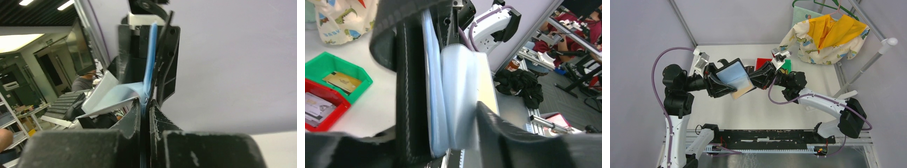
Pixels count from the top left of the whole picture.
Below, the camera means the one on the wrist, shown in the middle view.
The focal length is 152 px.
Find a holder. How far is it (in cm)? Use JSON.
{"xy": [436, 87], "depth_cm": 10.3}
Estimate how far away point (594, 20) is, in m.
1.199
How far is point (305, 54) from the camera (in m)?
0.572
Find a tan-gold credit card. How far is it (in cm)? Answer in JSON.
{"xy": [342, 81], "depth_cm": 54.7}
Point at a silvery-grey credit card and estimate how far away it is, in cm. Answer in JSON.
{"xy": [315, 104], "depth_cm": 45.9}
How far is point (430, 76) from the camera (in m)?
0.103
